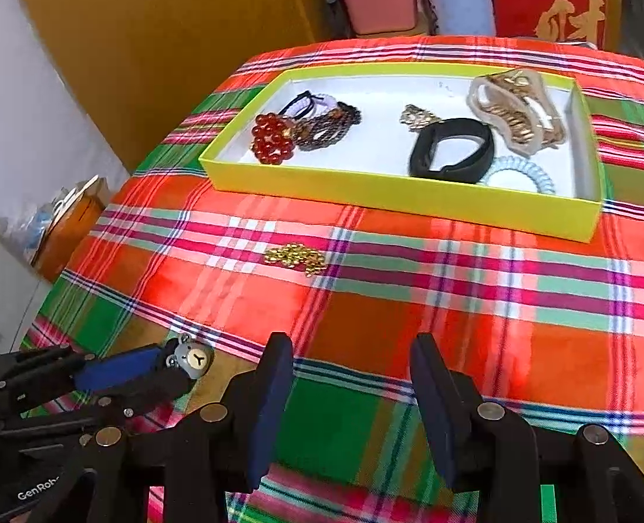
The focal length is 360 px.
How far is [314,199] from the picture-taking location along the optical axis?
0.808 ft

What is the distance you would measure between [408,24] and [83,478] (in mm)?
1086

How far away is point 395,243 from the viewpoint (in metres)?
0.207

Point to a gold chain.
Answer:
[296, 257]

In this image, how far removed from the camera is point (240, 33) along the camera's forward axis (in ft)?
2.269

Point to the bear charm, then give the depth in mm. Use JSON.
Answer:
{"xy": [191, 358], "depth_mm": 186}

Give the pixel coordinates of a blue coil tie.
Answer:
(522,173)

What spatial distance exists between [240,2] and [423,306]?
2.541 ft

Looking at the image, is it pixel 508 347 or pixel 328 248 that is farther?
pixel 328 248

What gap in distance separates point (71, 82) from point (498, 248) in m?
1.246

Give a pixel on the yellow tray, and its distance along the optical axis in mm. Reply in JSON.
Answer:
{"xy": [398, 200], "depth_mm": 210}

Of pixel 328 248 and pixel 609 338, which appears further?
pixel 328 248

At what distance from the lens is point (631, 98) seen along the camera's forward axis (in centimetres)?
22.6

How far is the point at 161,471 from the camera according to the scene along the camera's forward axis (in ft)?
0.224

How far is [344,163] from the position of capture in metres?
0.262

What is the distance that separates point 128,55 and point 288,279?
3.046ft

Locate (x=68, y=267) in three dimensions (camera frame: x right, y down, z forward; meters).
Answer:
(-0.259, 0.007, 0.302)

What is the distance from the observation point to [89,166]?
3.335 feet

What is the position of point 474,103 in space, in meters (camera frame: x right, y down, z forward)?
(0.120, -0.127, 0.251)

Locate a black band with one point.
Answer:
(448, 150)

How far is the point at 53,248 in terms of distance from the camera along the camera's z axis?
0.710m

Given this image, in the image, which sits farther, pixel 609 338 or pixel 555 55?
pixel 555 55
